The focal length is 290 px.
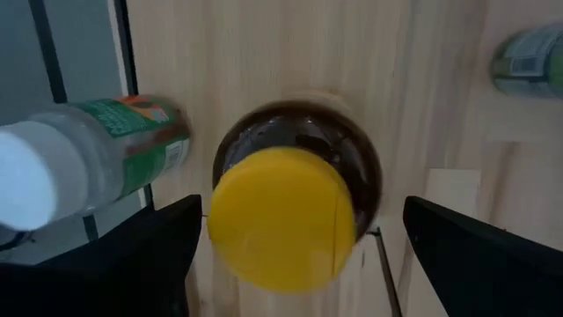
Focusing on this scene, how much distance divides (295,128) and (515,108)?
216 millimetres

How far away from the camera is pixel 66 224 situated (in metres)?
1.424

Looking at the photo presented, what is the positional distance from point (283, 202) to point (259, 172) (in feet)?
0.035

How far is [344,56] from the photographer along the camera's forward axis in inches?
7.46

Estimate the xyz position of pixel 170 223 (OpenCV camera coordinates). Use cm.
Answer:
(-3.2, 1.7, 7.9)

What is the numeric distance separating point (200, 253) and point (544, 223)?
0.331 meters

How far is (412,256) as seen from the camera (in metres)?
0.273

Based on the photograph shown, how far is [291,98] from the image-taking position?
0.203m

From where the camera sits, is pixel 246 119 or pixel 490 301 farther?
pixel 246 119

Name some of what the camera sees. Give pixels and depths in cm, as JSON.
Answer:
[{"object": "amber fish-oil bottle", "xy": [295, 207], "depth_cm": 7.8}]

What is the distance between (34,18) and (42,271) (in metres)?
1.533

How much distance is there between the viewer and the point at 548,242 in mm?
246

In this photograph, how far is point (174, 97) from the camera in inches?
8.60

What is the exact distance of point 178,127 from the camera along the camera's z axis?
0.212 meters

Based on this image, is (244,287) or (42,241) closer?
(244,287)

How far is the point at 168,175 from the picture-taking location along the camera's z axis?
24.1cm

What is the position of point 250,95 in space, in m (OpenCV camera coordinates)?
(-0.024, -0.048, 0.208)
